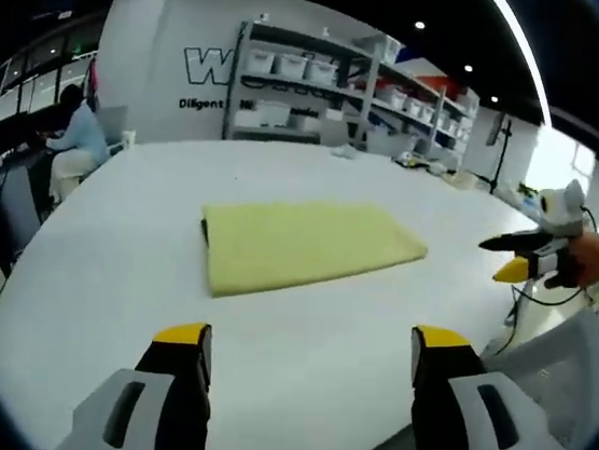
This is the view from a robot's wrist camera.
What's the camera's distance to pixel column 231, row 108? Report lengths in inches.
Around 77 inches

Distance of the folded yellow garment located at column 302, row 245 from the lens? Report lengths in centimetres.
Around 35 centimetres

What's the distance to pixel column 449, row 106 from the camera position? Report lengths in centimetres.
Around 318 centimetres

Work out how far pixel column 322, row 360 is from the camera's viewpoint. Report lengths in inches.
Around 7 inches

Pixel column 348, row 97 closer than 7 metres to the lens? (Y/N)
Y

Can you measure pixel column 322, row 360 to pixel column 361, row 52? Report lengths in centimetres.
Around 290 centimetres

